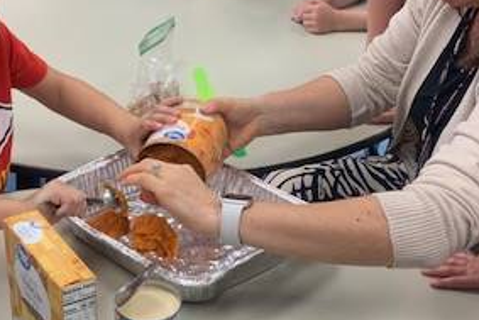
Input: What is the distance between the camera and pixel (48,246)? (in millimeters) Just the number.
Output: 1286
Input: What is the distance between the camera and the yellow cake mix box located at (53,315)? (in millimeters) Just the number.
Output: 1267
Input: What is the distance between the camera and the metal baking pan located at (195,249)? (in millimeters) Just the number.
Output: 1596
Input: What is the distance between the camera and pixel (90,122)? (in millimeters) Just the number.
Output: 1848
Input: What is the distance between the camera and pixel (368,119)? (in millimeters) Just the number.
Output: 1941
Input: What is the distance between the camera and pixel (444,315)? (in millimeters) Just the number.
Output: 1504
